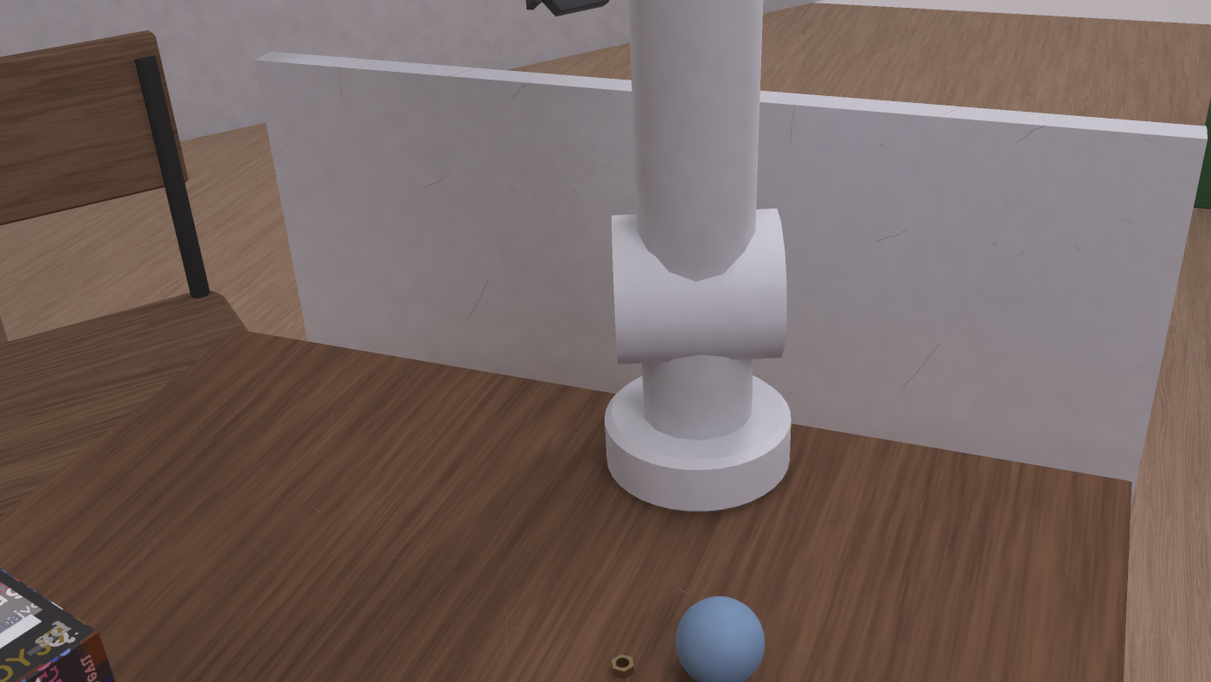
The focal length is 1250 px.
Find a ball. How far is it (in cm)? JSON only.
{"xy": [720, 640], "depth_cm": 53.9}
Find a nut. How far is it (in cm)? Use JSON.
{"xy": [621, 662], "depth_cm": 57.4}
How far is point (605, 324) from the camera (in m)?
0.87
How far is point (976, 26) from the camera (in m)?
4.38
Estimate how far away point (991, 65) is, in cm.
401.1
